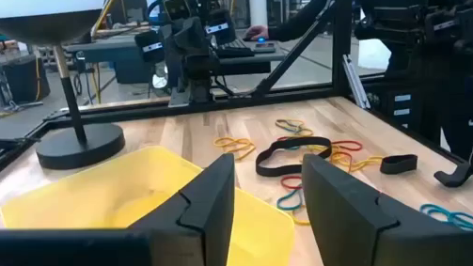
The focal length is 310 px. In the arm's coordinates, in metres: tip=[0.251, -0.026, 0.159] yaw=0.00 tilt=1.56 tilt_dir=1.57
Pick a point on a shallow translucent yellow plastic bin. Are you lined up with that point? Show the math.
Shallow translucent yellow plastic bin: pixel (52, 206)
Where the gripper would land if lowered straight down: below the image
Offset right in the image ≈ -0.227 m
Offset up in the image ≈ 0.176 m
Image right, in the arm's axes = (cos(yaw), sin(yaw)) = (cos(0.00), sin(0.00)) = (1.000, 0.000)
Image up, in the arm's axes = (-sin(yaw), cos(yaw)) = (0.000, 1.000)
Move = offset right × image right + offset up × image up = -0.227 × (1.000, 0.000) + 0.176 × (0.000, 1.000) = (-0.227, 0.176) m
Goal = tip + move = (0.251, -0.026) + (-0.227, 0.176) = (0.024, 0.150) m
Length of the move = √((-0.227)² + 0.176²) = 0.287 m
Lined up (within 0.02 m)? 0.287 ≥ 0.02, so no
